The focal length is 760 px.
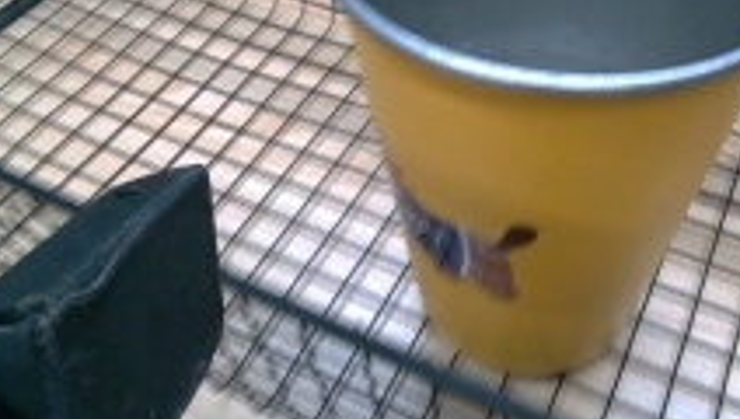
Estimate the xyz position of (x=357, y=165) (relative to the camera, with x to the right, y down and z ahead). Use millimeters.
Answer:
(-3, -14, 248)

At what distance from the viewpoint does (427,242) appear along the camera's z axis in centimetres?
15.9

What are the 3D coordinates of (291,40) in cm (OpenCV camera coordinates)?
(-2.9, -6.4, 29.1)

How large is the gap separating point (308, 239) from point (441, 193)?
10.1 cm

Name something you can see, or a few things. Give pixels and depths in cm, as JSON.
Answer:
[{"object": "yellow cup", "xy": [563, 113], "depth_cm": 10.6}]

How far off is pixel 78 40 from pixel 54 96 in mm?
30

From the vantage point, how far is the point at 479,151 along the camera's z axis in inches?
4.73

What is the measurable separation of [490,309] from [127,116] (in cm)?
16.5

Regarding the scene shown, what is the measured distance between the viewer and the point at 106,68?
0.291 meters

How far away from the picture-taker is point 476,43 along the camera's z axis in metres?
0.182

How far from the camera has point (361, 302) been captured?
8.53 inches

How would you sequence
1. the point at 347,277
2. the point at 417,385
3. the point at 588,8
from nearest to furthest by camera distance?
1. the point at 588,8
2. the point at 417,385
3. the point at 347,277

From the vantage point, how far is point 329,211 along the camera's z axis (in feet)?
0.780

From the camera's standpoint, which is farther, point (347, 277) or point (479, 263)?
point (347, 277)

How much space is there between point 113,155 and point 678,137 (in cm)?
20.1

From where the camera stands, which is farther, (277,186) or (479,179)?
(277,186)

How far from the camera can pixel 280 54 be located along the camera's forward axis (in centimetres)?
28.7

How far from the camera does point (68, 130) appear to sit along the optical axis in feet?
0.896
